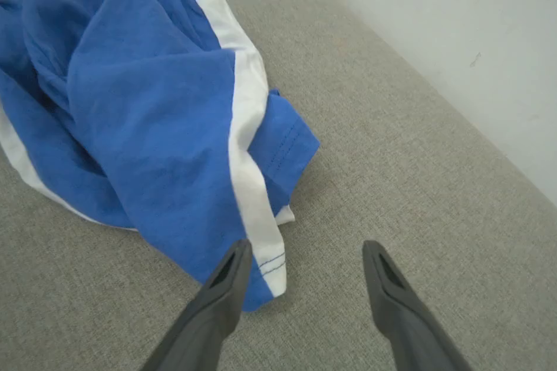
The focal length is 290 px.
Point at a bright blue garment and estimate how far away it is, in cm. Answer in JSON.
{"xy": [114, 71], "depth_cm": 14.3}
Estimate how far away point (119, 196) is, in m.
0.142
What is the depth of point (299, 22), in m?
0.302
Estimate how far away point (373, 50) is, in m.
0.321
